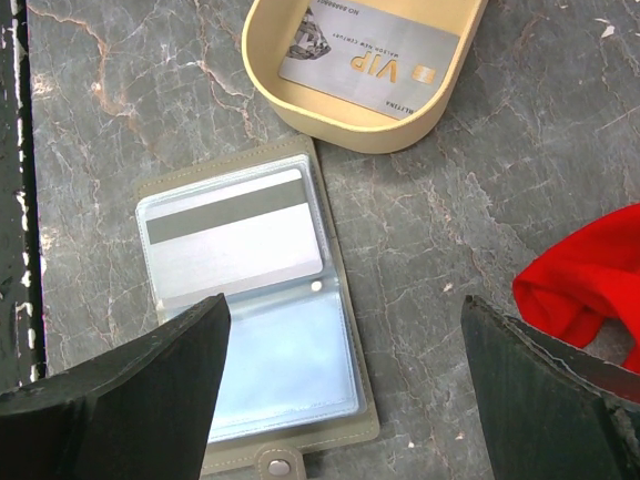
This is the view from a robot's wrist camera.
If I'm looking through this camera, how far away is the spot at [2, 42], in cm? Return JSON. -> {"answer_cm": 31.0}
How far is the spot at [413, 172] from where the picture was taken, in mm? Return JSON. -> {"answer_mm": 250}
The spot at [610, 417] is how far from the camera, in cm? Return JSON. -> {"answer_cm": 6.3}
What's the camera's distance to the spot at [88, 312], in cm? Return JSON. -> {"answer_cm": 27.2}
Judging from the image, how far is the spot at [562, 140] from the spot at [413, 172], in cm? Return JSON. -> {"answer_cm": 7.8}
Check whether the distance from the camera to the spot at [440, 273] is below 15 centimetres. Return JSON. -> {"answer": false}
